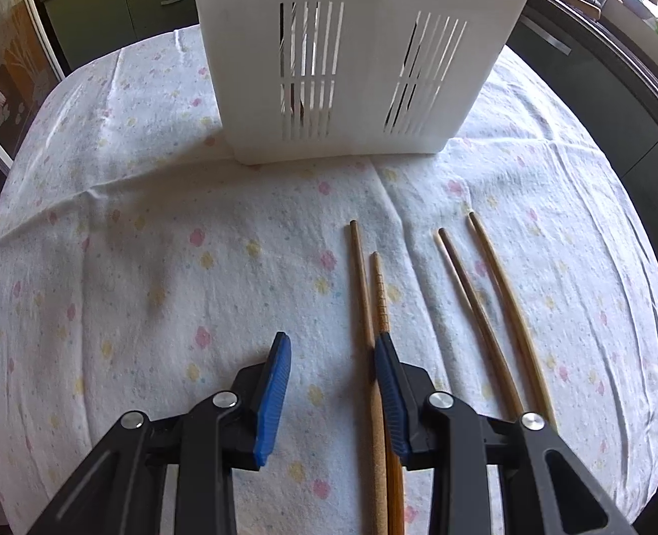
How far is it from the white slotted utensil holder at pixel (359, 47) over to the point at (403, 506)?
8 inches
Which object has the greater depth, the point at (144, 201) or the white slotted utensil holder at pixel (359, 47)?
the point at (144, 201)
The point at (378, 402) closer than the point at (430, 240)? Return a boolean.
true
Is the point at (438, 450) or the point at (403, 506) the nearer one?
the point at (438, 450)
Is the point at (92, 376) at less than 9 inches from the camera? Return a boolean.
true
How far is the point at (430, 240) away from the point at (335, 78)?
4 inches
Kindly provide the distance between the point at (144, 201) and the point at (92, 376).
4 inches
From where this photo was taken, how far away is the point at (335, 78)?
5 inches
